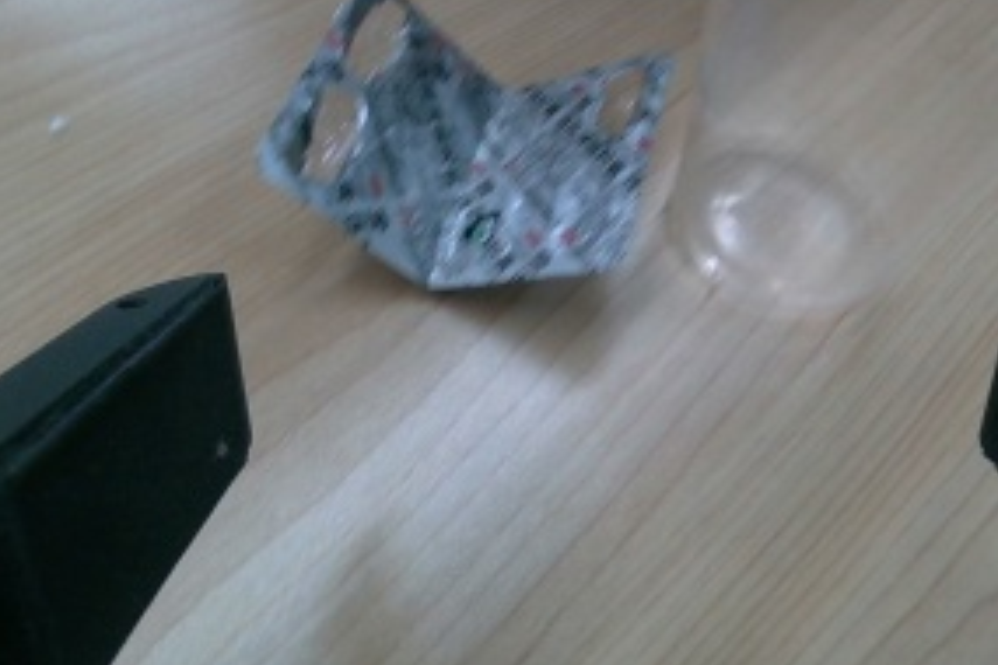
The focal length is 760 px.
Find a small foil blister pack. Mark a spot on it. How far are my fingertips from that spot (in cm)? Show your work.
Where the fingertips would meet: at (635, 325), depth: about 11.2 cm
Small foil blister pack: at (477, 176), depth: about 16.8 cm
Ahead = object depth - fingertip depth = 16.8 - 11.2 = 5.6 cm
Right of the fingertips: about -3.0 cm
Down from the fingertips: about -3.2 cm
Total distance = sqrt(ahead^2 + right^2 + down^2) = sqrt(5.6^2 + (-3.0)^2 + (-3.2)^2) = 7.1 cm
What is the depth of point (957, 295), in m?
0.168
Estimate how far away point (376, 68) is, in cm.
15.7
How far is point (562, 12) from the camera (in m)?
0.203
